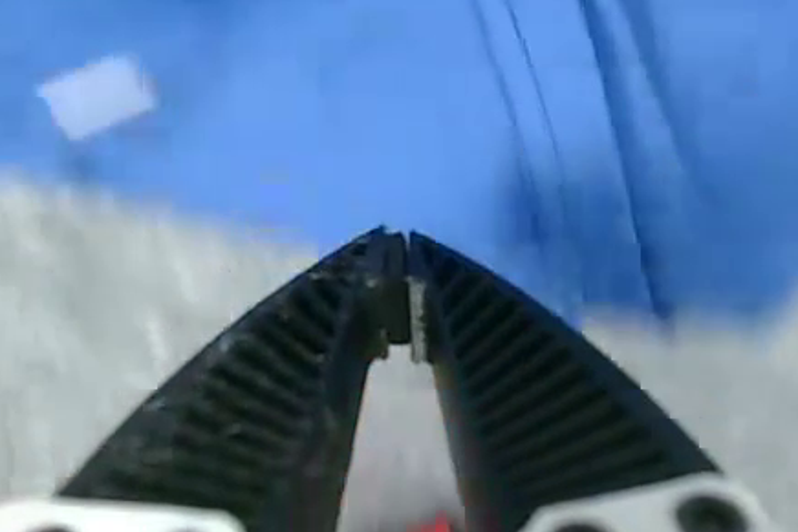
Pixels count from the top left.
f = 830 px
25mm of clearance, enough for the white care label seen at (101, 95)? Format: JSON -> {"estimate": true}
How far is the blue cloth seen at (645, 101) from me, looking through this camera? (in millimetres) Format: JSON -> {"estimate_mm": 169}
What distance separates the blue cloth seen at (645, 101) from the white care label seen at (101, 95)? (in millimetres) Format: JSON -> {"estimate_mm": 112}
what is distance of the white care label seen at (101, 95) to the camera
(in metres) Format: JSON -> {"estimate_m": 0.172}
